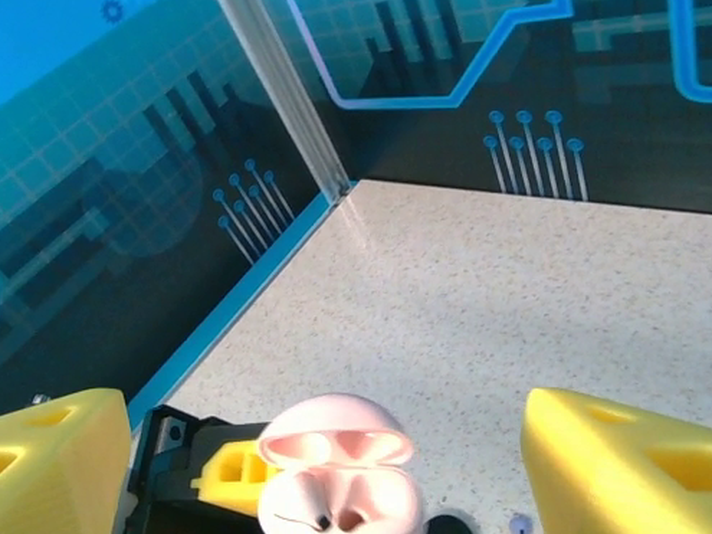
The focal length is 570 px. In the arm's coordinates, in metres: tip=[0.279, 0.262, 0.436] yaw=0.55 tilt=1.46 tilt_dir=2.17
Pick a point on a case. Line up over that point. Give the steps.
Case: at (335, 498)
Spot straight below the gripper: below the image
Gap right in the image ≈ -0.030 m
Gap up in the image ≈ 0.033 m
Image right, in the arm's axes = (cos(yaw), sin(yaw)) = (cos(0.55), sin(0.55)) = (0.853, 0.523)
Image up, in the arm's axes = (-sin(yaw), cos(yaw)) = (-0.523, 0.853)
Move = gap right * image right + gap up * image up = -0.030 * (0.853, 0.523) + 0.033 * (-0.523, 0.853) = (-0.043, 0.012) m
Goal = tip + move = (0.279, 0.262) + (-0.043, 0.012) = (0.236, 0.274) m
Distance to move = sqrt((-0.043)^2 + 0.012^2) = 0.045 m
Lined up before the move (within 0.02 m)? 0.045 >= 0.02, so no
